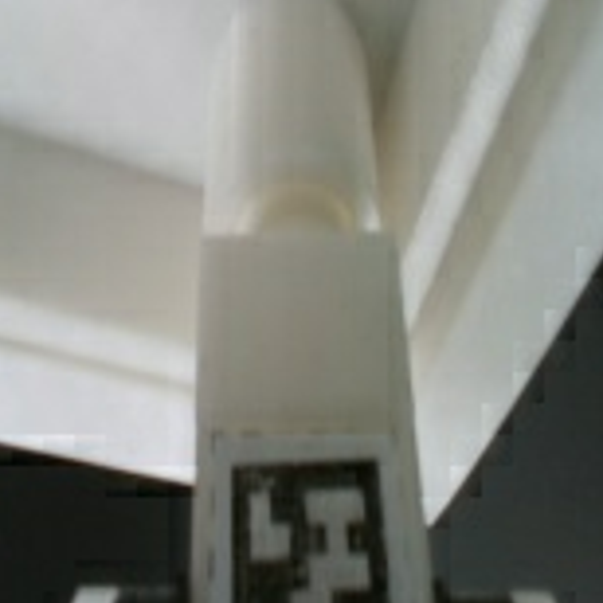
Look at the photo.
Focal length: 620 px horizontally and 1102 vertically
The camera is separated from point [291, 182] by 9.5 cm.
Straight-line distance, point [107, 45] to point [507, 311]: 8.4 cm.
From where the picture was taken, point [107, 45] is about 12.2 cm away.
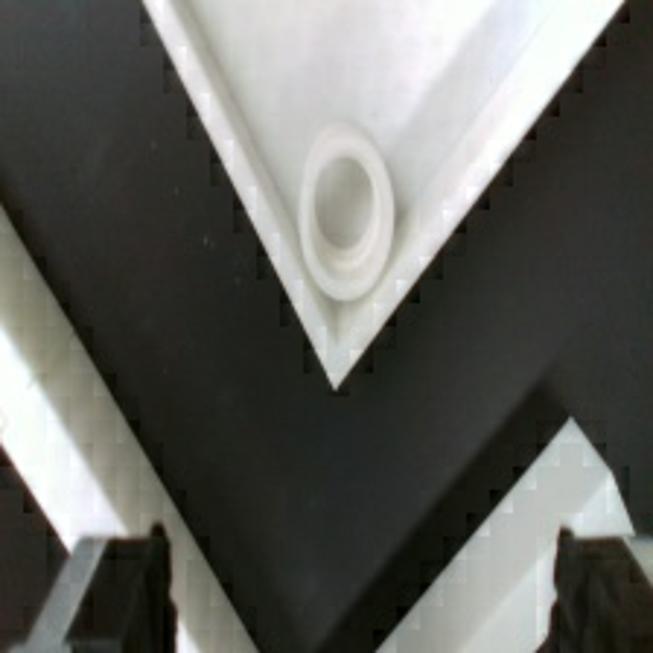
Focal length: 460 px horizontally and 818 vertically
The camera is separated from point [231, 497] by 20.0 cm.
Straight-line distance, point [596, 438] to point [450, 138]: 10.2 cm.
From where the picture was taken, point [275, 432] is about 19.7 cm away.
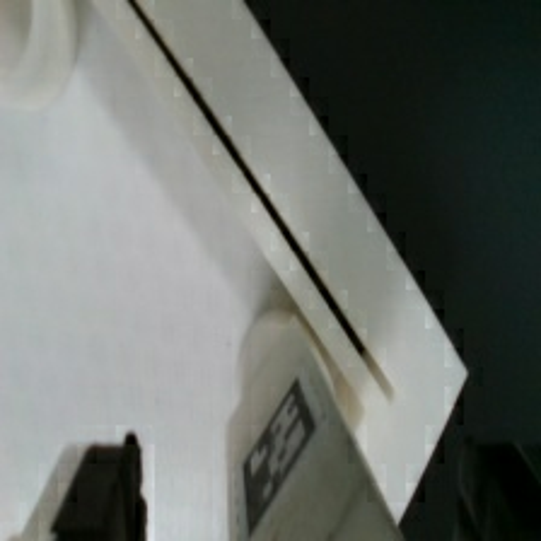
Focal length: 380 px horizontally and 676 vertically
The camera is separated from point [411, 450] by 13.3 cm.
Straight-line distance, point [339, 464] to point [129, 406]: 9.9 cm.
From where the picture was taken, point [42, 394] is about 14.2 cm away.
